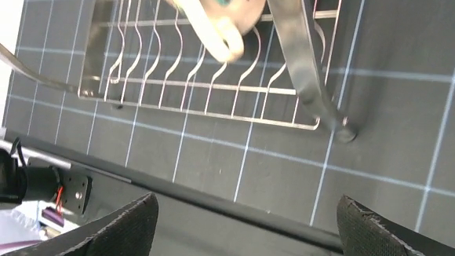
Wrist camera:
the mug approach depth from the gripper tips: 23 centimetres.
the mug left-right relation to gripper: Left.
